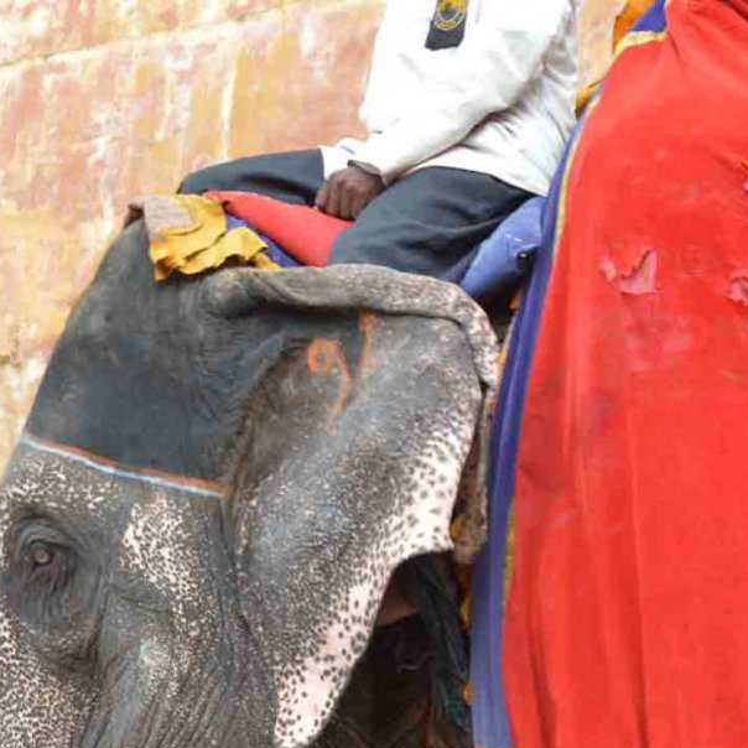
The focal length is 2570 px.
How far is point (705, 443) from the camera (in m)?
3.45
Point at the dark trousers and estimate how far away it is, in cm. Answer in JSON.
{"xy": [393, 216], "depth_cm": 406.6}
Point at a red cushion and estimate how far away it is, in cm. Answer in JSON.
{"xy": [286, 224], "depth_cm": 414.2}
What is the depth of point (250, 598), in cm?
384.6
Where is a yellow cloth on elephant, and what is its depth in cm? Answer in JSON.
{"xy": [196, 237], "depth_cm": 402.9}
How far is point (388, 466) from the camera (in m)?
3.66
